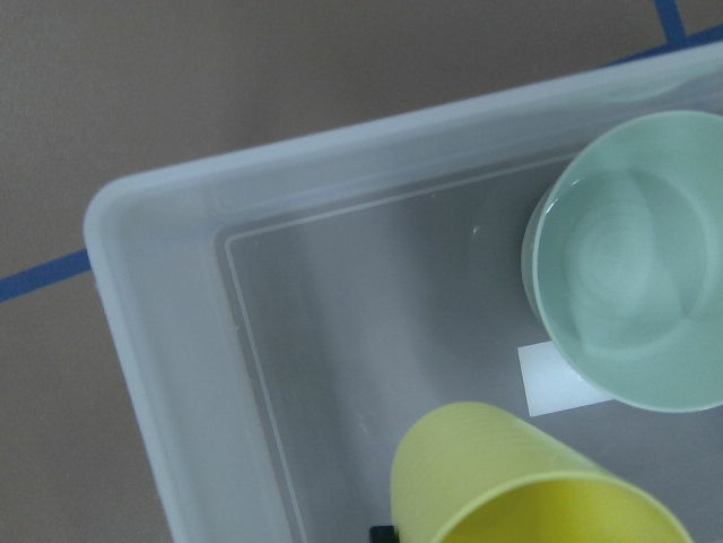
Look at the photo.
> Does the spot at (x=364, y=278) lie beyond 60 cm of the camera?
no
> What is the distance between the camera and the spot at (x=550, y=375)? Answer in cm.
25.3
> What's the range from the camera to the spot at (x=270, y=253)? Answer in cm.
24.2
